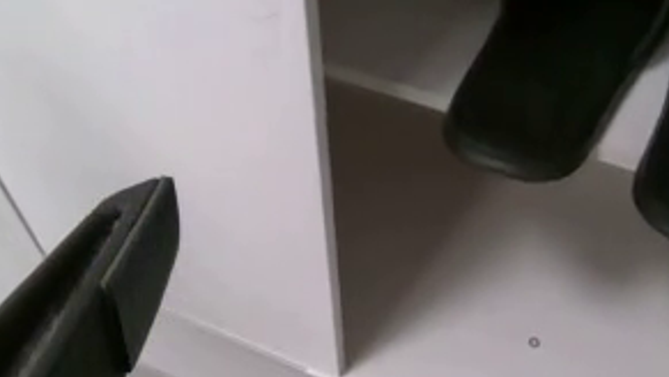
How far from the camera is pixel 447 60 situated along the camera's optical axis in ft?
1.424

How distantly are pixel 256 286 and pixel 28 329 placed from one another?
415 mm

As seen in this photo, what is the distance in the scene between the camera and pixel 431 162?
66.9 cm

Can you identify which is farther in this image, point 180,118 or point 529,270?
point 529,270

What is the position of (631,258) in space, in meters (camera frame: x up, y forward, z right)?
(-0.057, 0.585, 0.241)

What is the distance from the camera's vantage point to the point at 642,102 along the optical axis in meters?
0.392

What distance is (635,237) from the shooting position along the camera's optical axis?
1.963 ft

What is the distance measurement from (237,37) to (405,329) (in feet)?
0.974

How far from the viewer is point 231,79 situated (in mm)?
369

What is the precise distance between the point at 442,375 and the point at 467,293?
74mm

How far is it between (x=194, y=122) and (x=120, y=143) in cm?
7.3

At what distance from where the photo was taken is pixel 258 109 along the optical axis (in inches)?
14.76

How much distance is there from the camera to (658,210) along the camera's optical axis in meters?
0.339

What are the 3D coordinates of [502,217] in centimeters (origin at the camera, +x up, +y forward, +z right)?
(-2.5, 62.3, 14.2)

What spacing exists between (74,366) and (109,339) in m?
0.012

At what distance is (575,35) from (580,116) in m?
0.057

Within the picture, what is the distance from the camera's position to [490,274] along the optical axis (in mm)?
590

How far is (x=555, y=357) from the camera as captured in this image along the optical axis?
538 mm

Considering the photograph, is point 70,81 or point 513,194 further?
point 513,194

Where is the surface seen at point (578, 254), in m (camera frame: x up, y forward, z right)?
(-0.053, 0.592, 0.199)
